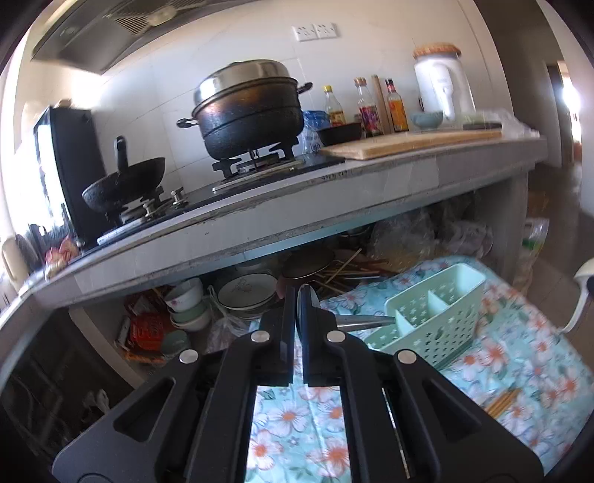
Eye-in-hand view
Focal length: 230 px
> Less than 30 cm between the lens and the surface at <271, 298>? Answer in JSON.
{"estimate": false}
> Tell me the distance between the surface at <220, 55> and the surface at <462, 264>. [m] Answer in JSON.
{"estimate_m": 1.047}
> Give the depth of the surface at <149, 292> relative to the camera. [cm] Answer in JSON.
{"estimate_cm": 77.7}
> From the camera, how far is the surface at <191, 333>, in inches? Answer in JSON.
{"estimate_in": 26.7}
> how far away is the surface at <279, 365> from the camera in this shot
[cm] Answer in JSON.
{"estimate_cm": 6.9}
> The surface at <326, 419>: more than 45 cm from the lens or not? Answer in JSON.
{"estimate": false}
